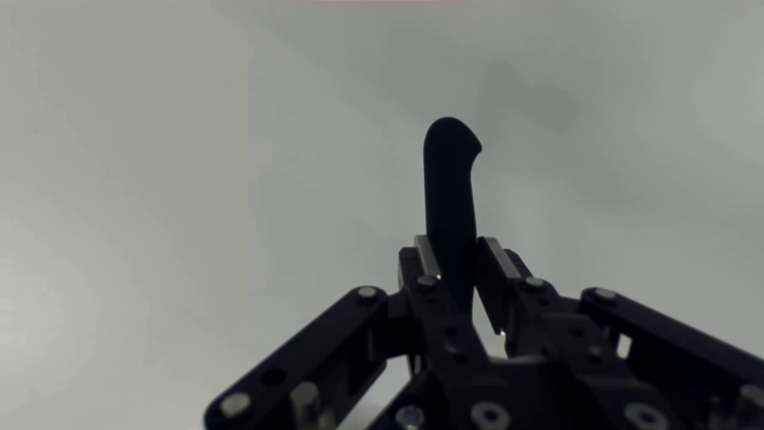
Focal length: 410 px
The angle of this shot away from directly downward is 2 degrees.
